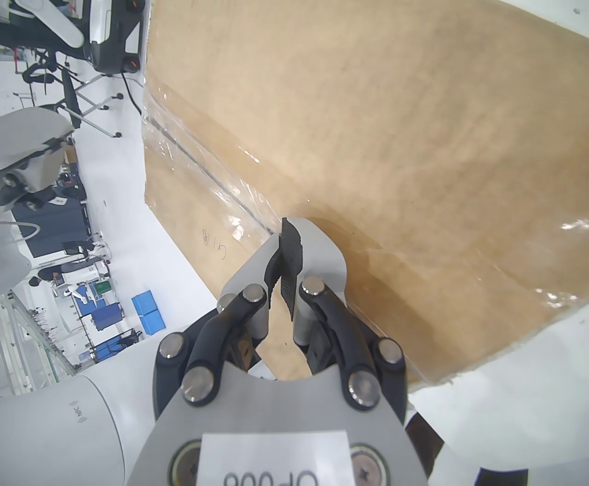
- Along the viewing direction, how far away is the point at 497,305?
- It's about 7.1 cm away.
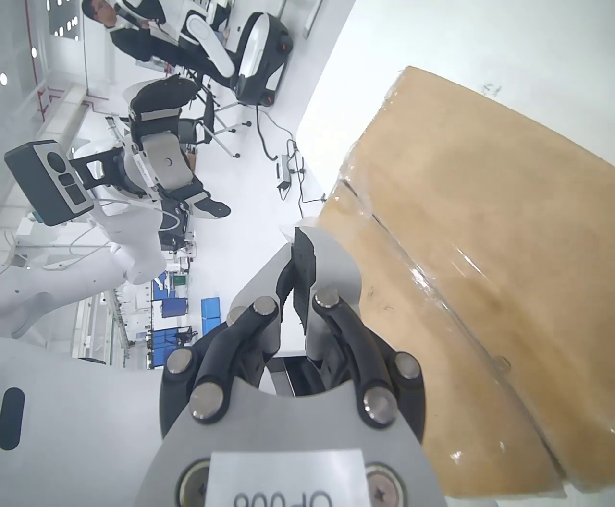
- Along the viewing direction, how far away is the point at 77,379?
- It's about 30.8 cm away.
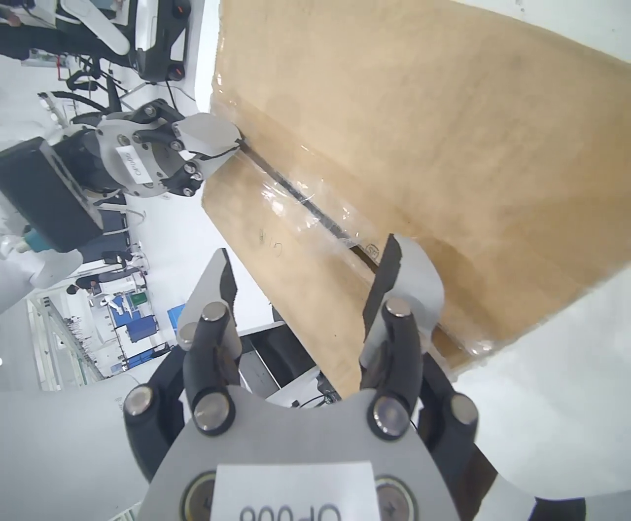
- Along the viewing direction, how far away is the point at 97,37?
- It's about 154.2 cm away.
